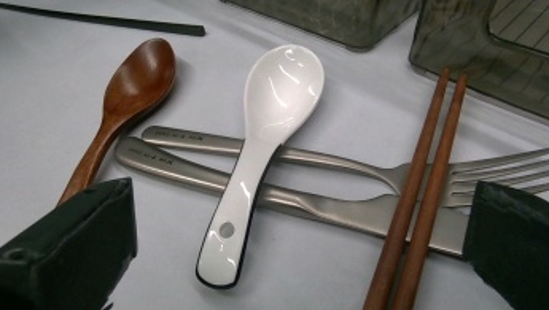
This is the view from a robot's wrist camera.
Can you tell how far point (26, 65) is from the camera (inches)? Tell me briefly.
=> Roughly 10 inches from the viewpoint.
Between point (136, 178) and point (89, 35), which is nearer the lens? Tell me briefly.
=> Point (136, 178) sits closer.
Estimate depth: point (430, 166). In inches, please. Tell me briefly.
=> Around 6 inches.
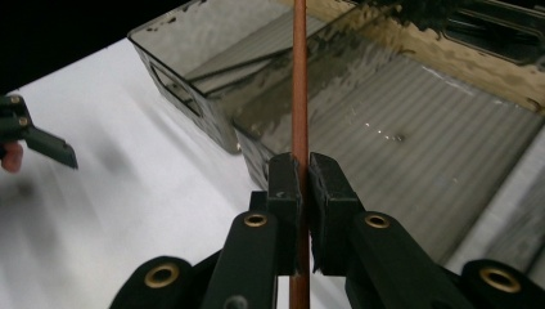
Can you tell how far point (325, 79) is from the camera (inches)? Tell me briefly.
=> Roughly 11 inches from the viewpoint.
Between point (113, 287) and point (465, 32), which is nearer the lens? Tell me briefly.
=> Point (113, 287) sits closer.
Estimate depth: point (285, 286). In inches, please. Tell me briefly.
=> Around 8 inches.
